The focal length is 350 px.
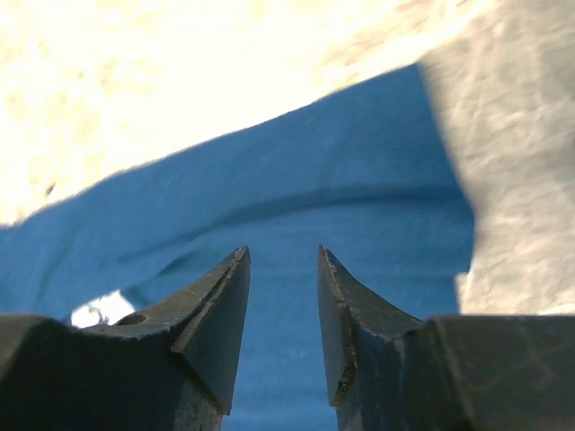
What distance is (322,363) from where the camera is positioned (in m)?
0.270

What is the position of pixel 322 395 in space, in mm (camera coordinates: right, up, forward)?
(22, -144, 278)

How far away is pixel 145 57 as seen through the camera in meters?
0.243

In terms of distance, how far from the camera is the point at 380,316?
0.259 ft

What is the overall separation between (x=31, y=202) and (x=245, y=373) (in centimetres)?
24.3

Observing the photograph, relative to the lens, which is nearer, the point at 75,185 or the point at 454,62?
the point at 454,62

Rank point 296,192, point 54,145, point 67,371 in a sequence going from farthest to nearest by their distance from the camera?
1. point 54,145
2. point 296,192
3. point 67,371

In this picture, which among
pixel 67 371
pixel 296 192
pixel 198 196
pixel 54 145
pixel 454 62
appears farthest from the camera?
pixel 54 145

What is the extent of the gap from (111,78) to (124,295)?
180 mm

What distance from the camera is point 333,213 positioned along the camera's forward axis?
23.4 cm

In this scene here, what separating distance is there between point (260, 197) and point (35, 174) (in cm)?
21.0

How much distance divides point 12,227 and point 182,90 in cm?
22.7

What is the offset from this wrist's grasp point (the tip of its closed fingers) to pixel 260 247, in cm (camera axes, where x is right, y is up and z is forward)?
(-1.9, -0.6, 10.8)

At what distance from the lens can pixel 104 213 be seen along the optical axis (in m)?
0.289

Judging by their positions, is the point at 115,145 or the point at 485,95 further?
the point at 115,145

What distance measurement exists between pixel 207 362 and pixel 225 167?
0.180m

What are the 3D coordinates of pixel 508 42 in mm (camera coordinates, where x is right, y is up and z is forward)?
(111, 89, 182)

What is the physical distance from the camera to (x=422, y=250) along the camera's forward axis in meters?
0.224

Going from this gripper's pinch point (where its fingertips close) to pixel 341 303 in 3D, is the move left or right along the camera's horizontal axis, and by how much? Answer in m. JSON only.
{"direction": "right", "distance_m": 0.017}

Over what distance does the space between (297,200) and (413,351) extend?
0.203 m

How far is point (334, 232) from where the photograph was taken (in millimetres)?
238

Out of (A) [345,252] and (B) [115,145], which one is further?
(B) [115,145]

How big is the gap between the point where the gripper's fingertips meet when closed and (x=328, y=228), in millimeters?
94

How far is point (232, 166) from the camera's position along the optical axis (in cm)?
24.6

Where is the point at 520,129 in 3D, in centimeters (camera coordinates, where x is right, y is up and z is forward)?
(12.4, 4.6, 19.1)

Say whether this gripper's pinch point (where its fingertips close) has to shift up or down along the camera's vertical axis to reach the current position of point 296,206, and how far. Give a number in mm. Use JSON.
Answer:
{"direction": "up", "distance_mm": 23}

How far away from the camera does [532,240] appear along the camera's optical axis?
0.673 feet
